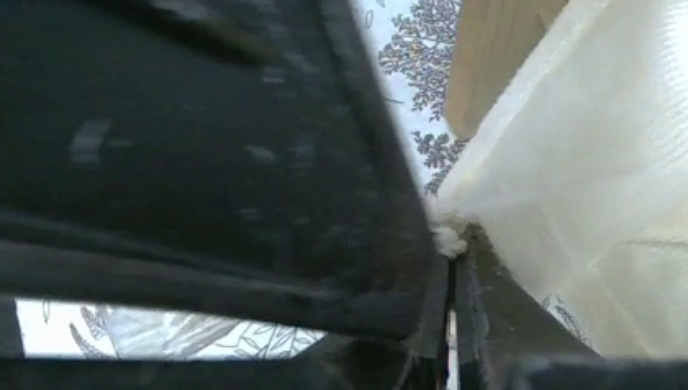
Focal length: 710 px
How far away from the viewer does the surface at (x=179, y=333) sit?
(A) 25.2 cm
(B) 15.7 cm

A

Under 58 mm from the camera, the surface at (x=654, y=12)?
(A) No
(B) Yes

A

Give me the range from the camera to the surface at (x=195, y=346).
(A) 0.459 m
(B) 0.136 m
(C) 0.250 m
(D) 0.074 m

C

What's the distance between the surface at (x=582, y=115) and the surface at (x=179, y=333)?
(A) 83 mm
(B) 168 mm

B

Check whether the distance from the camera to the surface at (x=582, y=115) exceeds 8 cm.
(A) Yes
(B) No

A

